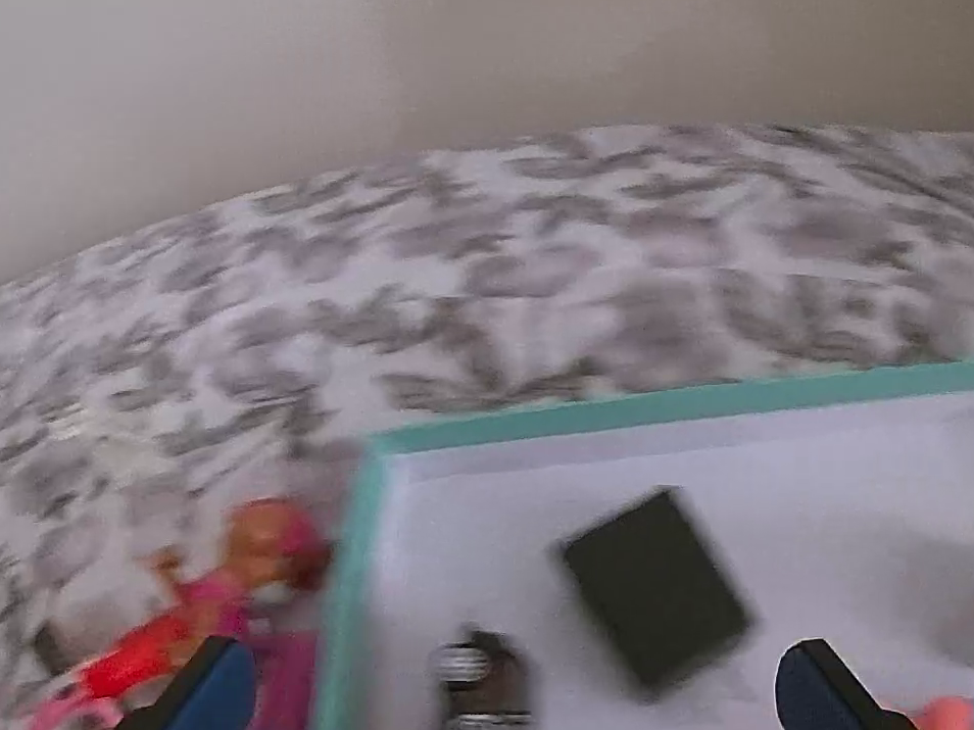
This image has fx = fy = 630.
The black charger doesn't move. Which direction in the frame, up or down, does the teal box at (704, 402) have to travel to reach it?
Down.
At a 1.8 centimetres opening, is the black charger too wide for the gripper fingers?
Yes.
